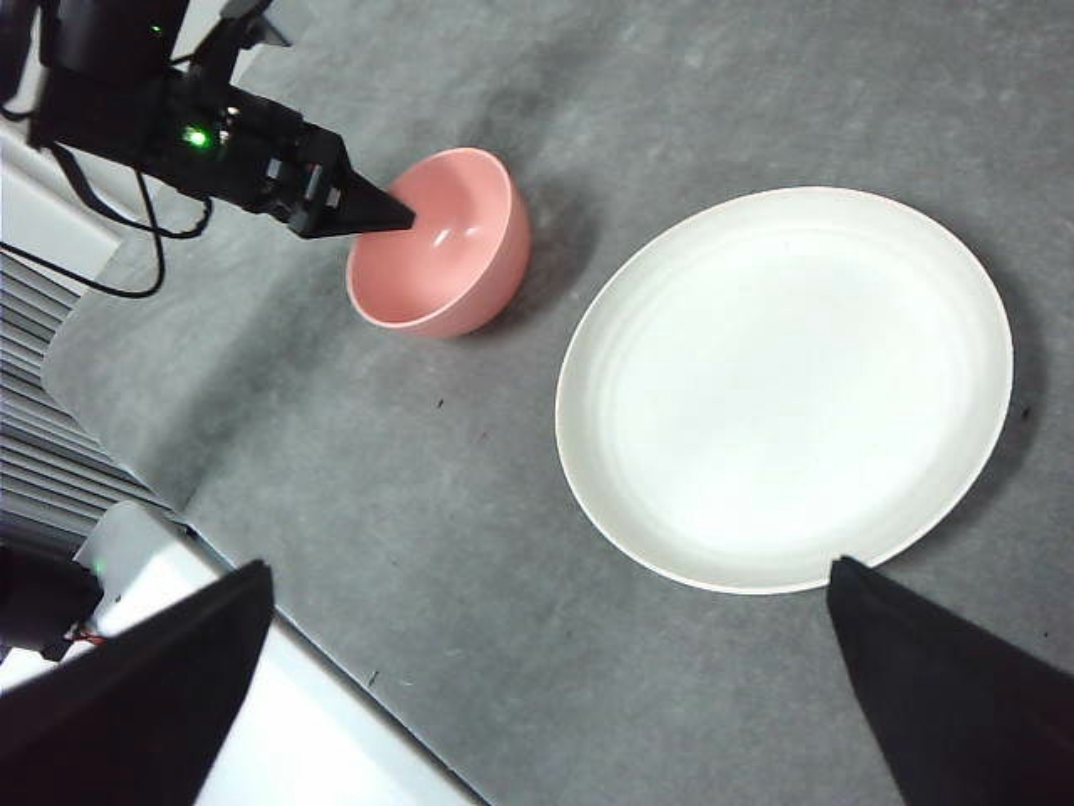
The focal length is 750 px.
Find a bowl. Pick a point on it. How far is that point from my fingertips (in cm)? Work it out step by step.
Where the fingertips would meet: at (556, 583), depth ≈ 12.3 cm
Bowl: at (438, 277), depth ≈ 49.0 cm
Ahead = object depth − fingertip depth = 49.0 − 12.3 = 36.7 cm
Right of the fingertips ≈ -7.3 cm
Down from the fingertips ≈ -11.0 cm
Straight-line distance = √(ahead² + right² + down²) = √(36.7² + (-7.3)² + (-11.0)²) = 39.0 cm
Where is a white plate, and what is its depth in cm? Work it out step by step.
Location: (784, 393)
Edges: (565, 473), (1001, 306)
Size in the image = √((1001 − 565)² + (473 − 306)²) = 467 px
True size ≈ 20.1 cm
Depth = focal length × true size / size in the image = 750 × 20.1 / 467 = 32.3 cm
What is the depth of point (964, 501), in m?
0.30
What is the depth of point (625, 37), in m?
0.52
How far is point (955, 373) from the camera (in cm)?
32.0
